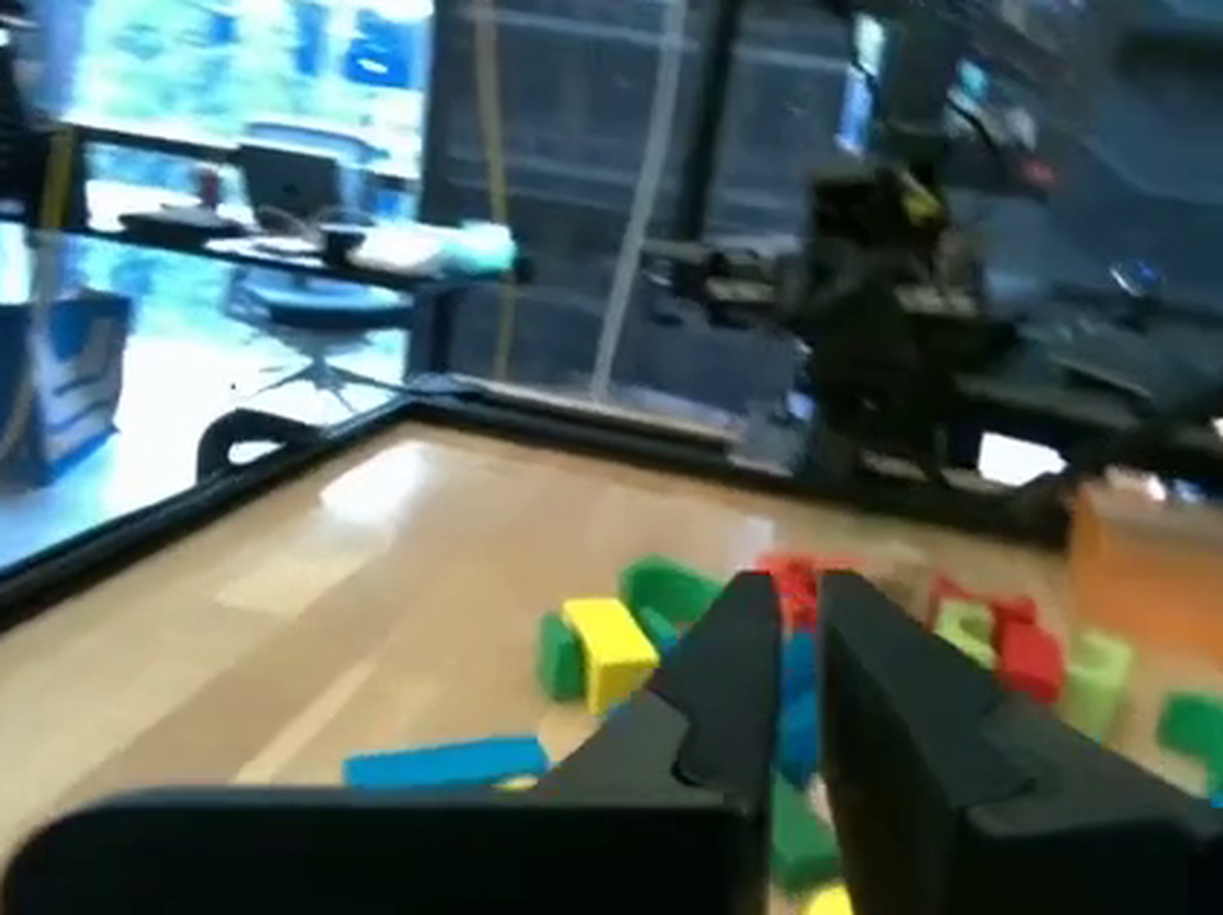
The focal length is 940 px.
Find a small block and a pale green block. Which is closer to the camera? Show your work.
Small block: at (466, 765), depth ≈ 36.5 cm
Pale green block: at (1099, 660), depth ≈ 51.3 cm
Depths: 36.5 < 51.3
Closer to the camera: small block
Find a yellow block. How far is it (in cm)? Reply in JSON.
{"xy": [623, 655], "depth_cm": 43.0}
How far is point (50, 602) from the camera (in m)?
0.446
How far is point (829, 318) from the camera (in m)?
0.578
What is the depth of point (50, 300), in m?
2.676
